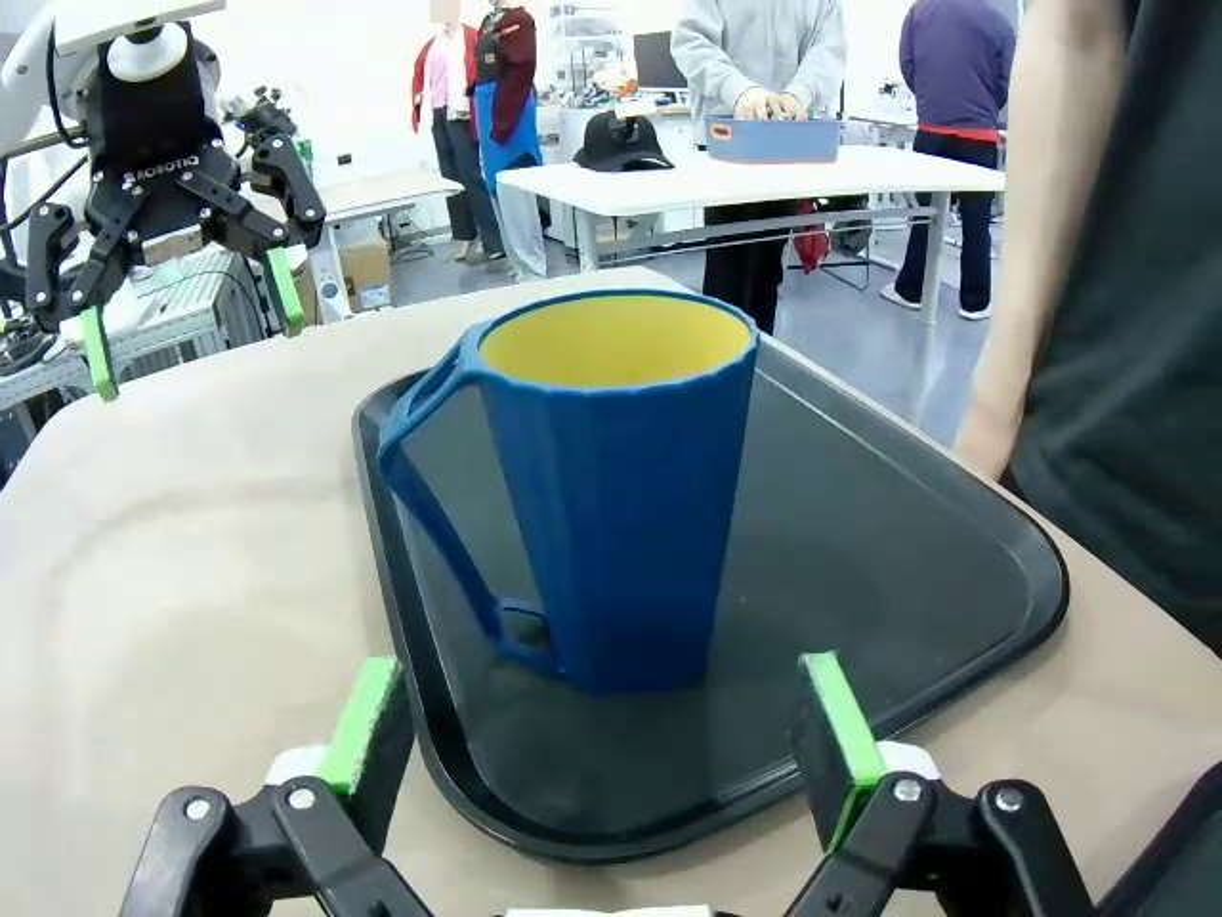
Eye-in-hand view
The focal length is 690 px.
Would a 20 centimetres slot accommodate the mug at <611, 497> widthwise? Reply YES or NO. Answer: YES.
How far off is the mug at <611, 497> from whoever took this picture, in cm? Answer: Maybe 17 centimetres.
